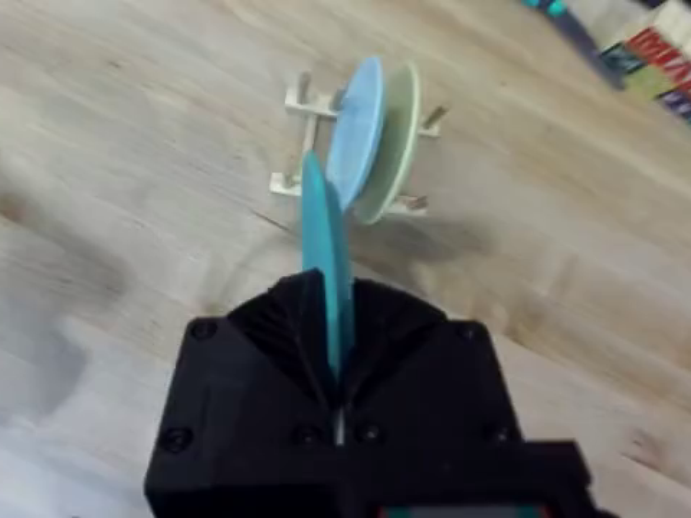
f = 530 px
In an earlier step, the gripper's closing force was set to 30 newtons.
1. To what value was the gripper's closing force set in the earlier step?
The gripper's closing force was set to 30 newtons.
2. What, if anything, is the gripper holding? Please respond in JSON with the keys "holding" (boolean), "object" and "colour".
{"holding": true, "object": "plate", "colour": "teal"}
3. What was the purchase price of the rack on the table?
The purchase price of the rack cannot be determined from the photo.
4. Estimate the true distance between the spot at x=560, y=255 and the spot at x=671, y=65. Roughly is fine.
17 centimeters
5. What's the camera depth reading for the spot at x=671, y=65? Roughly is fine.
42 centimeters
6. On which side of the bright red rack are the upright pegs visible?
The rack is not bright red; it is a pale cream colour, and pegs are visible on both its left and right sides.
